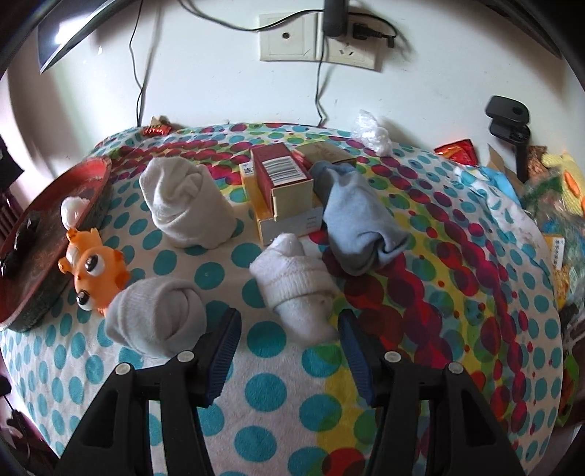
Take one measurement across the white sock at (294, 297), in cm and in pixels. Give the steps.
True span ≈ 3.5 cm
Edge pixels: (276, 314), (327, 269)
Span in the image = √((327 - 276)² + (314 - 269)²) = 68 px
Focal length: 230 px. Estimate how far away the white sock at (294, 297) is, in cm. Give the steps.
Distance = focal length · true span / span in the image = 230 · 3.5 / 68 = 11.8 cm
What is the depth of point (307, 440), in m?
0.094
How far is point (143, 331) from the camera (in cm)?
8.5
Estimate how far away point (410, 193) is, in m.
0.222
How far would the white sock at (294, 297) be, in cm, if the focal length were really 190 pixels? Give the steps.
Distance = focal length · true span / span in the image = 190 · 3.5 / 68 = 9.8 cm
